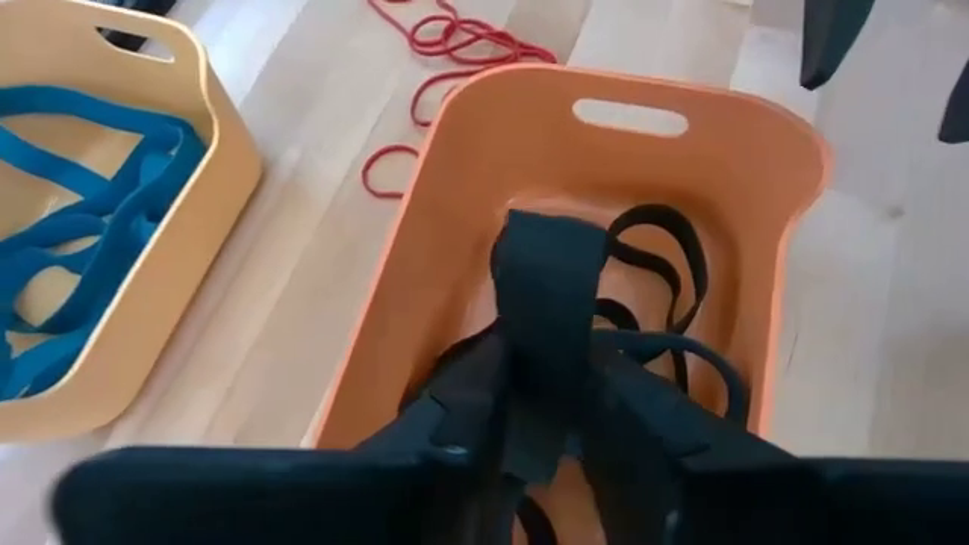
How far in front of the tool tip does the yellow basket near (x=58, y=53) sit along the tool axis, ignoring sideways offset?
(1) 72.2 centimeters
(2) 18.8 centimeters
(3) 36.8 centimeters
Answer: (2)
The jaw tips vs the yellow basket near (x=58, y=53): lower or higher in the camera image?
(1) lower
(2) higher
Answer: (1)
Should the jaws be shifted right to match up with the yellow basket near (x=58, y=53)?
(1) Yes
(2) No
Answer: (2)
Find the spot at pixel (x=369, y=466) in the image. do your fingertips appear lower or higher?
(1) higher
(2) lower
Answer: (1)
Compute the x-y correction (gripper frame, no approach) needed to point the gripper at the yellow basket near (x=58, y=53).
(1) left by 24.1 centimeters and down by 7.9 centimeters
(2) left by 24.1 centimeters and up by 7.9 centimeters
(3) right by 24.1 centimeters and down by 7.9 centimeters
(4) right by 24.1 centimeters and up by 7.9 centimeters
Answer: (2)
